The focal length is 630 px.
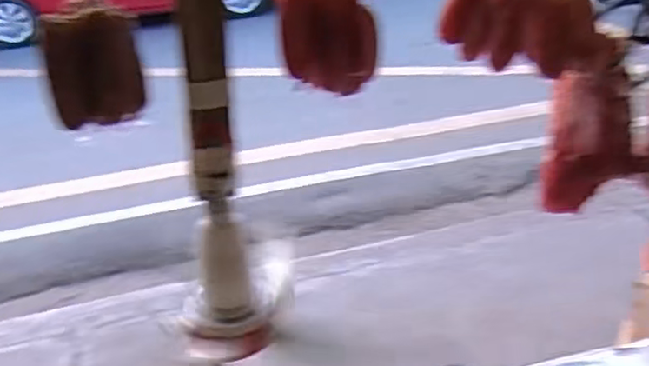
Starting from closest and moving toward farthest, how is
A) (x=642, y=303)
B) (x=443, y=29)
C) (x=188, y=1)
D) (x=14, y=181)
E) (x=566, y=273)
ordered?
1. (x=188, y=1)
2. (x=443, y=29)
3. (x=14, y=181)
4. (x=642, y=303)
5. (x=566, y=273)

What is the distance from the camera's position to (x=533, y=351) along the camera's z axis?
2236 mm

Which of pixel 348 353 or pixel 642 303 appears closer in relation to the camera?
pixel 642 303

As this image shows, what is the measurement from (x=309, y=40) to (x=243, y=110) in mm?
2452

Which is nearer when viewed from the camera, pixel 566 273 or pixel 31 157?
pixel 31 157

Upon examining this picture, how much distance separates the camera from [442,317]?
7.802 ft

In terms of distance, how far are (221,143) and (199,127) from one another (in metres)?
0.024

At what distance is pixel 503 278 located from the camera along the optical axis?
231.7 centimetres

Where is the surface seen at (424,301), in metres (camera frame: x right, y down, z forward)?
(0.379, 0.446, 2.390)

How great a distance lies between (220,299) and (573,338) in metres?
1.892

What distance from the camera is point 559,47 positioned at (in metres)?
0.526

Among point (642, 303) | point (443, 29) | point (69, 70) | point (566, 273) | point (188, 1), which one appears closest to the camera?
point (69, 70)

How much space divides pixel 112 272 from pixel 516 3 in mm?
2483

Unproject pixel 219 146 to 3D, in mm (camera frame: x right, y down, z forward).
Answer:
(-93, -33, 555)

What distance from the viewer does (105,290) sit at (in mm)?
2705

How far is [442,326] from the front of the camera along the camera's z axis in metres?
2.371

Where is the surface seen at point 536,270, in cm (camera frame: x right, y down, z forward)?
(76.3, 31.5, 225.8)

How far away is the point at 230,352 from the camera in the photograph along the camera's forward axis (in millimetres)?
598

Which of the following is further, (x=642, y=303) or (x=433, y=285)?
(x=433, y=285)

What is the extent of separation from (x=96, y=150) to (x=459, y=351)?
188.0 centimetres

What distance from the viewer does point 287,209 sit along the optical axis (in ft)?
9.205

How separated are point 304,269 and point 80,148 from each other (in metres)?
1.685

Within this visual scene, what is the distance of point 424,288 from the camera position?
7.821 ft
